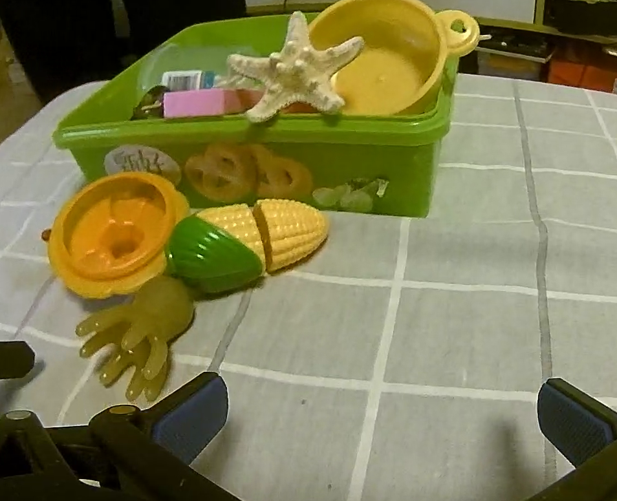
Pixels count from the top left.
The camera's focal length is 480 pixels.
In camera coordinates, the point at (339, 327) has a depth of 8 inches.
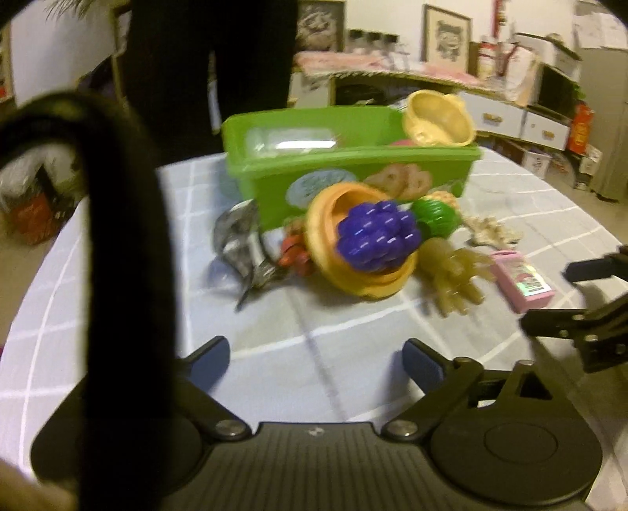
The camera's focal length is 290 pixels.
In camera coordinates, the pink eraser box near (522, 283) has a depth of 7 inches.
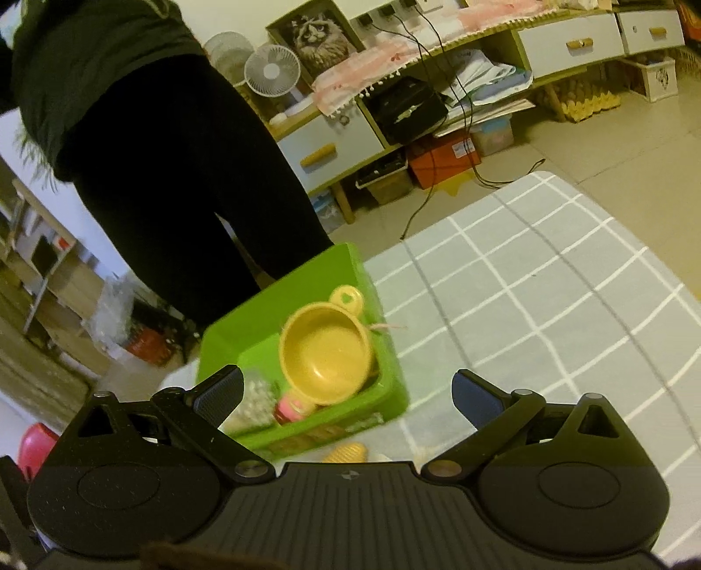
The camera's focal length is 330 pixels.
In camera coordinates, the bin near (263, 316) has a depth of 17 inches.
